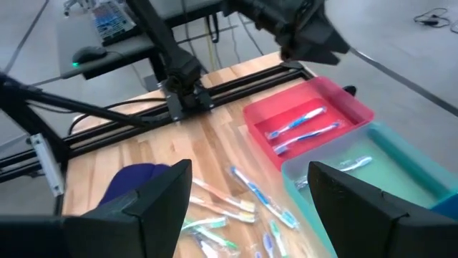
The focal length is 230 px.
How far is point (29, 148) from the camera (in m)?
0.63
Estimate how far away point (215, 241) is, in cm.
43.5
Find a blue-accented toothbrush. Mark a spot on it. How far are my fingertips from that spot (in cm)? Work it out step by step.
Where the fingertips would meet: at (251, 169), depth ≈ 10.9 cm
Blue-accented toothbrush: at (253, 188), depth ≈ 49.6 cm
Forward = object depth - fingertip depth = 49.6 - 10.9 = 38.7 cm
Right of the fingertips ≈ 4.2 cm
Down from the fingertips ≈ 10.7 cm
Total distance = sqrt(forward^2 + right^2 + down^2) = sqrt(38.7^2 + 4.2^2 + 10.7^2) = 40.4 cm
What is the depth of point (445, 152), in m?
1.44
